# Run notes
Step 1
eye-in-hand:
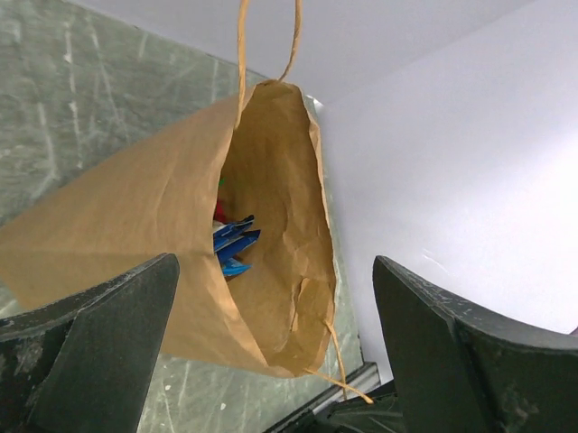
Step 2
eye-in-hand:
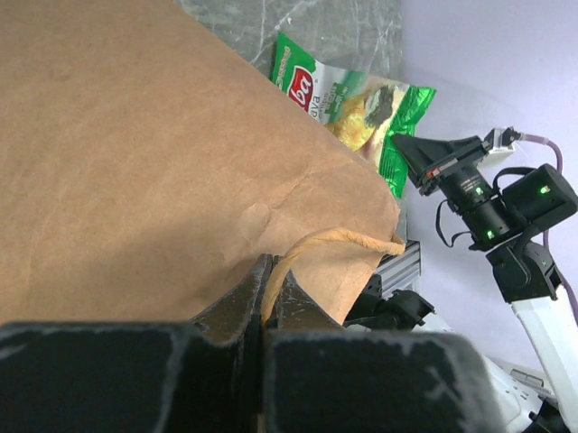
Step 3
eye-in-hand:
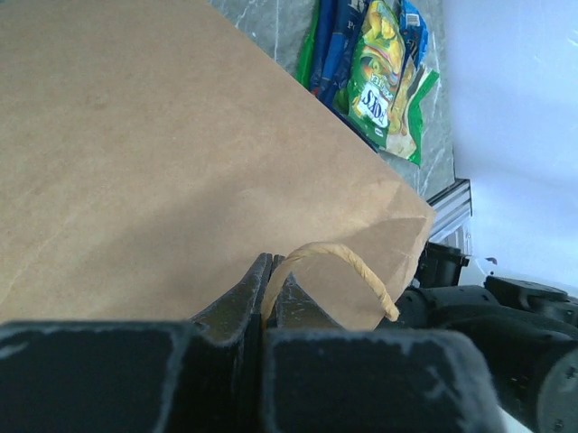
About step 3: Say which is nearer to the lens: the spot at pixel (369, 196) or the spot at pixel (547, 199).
the spot at pixel (369, 196)
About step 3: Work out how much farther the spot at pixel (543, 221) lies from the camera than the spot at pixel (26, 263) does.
~57.6 cm
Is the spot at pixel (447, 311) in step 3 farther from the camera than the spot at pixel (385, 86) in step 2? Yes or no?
no
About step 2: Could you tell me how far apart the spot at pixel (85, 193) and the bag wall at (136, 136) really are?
~3.4 cm
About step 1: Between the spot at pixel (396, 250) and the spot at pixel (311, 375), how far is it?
~35.8 cm
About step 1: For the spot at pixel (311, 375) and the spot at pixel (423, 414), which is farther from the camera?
the spot at pixel (311, 375)
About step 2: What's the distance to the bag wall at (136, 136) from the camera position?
~16.4 cm
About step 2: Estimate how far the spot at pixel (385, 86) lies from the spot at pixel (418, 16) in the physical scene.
~37.9 cm
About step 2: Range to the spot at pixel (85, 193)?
~15.4 cm
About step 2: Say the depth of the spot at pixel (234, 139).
~17.5 cm
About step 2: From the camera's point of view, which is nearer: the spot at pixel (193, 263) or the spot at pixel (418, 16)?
the spot at pixel (193, 263)
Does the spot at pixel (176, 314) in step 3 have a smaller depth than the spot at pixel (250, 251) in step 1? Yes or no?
yes
